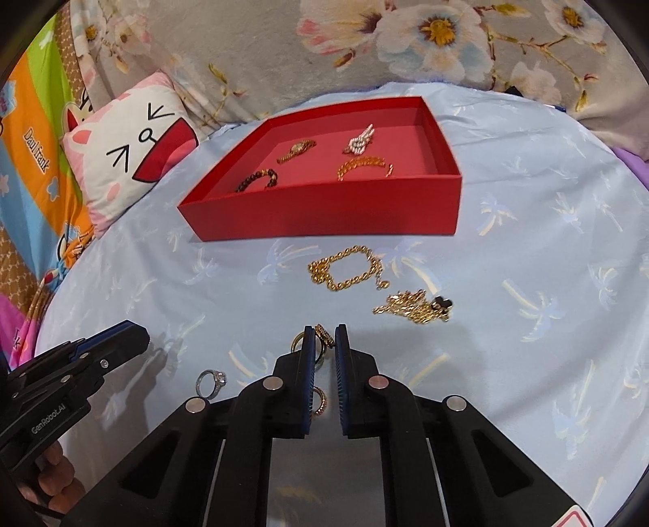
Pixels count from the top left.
Input: What depth would a depth sensor at the camera report for point 240,288, in cm? No need to be exact.
Output: 18 centimetres.
Input: Quick one: depth of point 306,92, in cm? No need to be exact.
Output: 45 centimetres.
Input: Could you figure out which of point 496,327 and point 358,110 is farther away?
Output: Point 358,110.
Input: camera to point 527,321 distance pls
In cm, please. No need to be exact.
Output: 11 centimetres.
Input: What's the straight distance from point 358,110 over to point 344,139, in cm? No need to be exact.
Output: 5 centimetres.
Input: Checking: how far is point 344,139 from my camera right now, in cm? No need to be exact.
Output: 31 centimetres.
Input: Compute the norm of the vector from point 320,365 to point 496,327. In cm, please. No need to be exact.
Output: 10 centimetres.
Input: depth from camera for point 320,365
In cm, please. No need to be exact.
Output: 13 centimetres.
